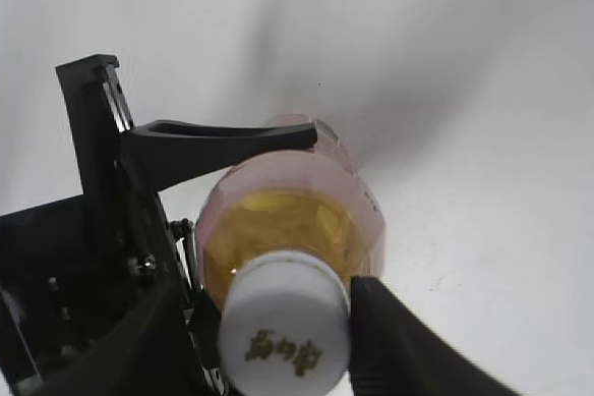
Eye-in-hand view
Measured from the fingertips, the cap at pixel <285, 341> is 0.6 inches away.
